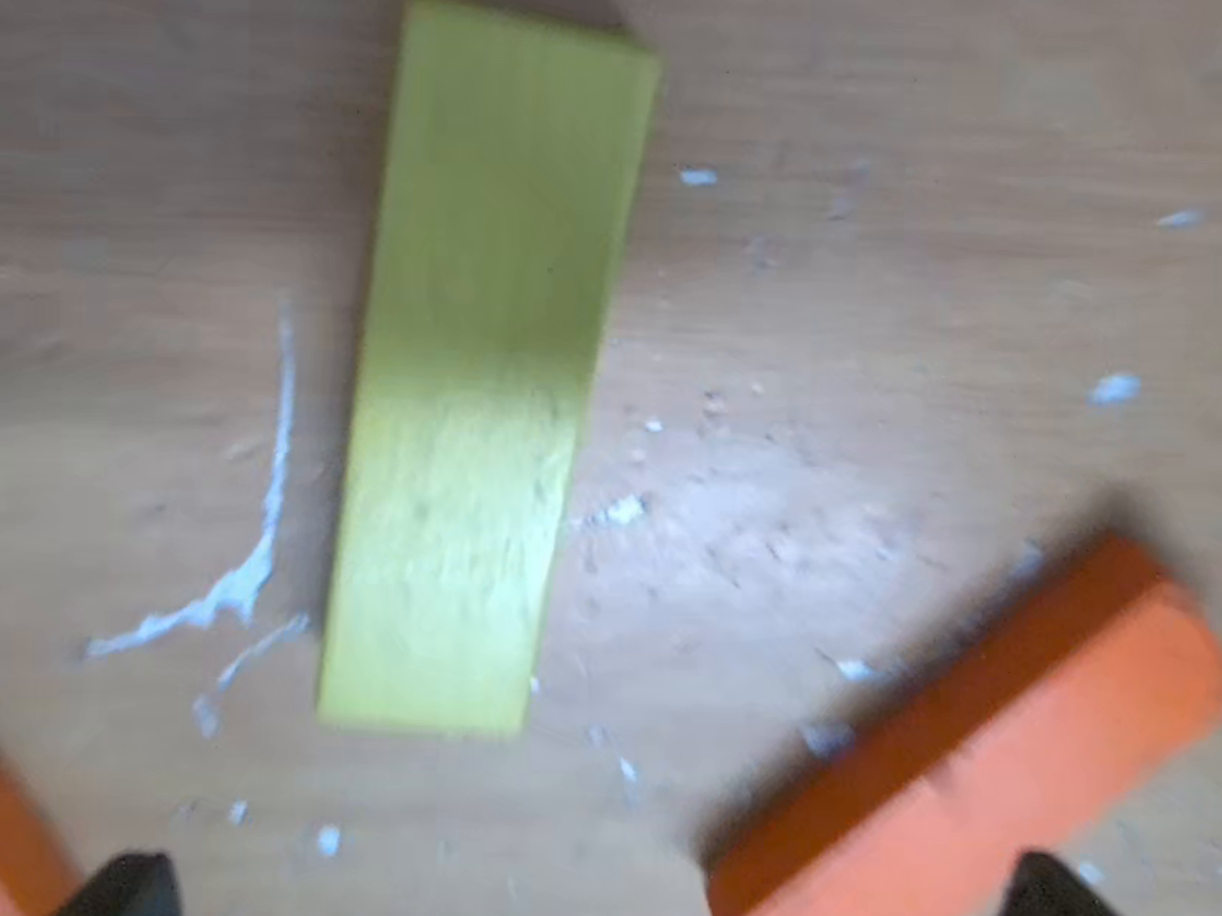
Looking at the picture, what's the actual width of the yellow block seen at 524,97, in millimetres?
~28 millimetres
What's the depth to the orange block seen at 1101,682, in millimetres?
~152 millimetres
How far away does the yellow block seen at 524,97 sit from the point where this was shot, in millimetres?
~111 millimetres
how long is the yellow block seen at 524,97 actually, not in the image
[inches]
~3.5 inches
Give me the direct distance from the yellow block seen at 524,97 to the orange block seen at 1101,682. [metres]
~0.122 metres
